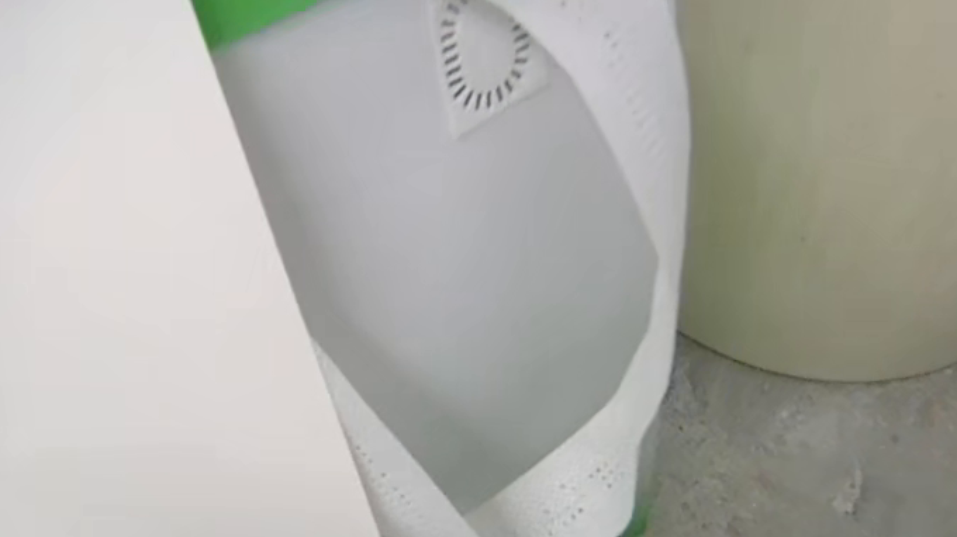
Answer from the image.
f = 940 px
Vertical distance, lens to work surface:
34.9 cm
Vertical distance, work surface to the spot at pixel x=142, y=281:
22.3 cm
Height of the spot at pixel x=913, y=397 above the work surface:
0.0 cm
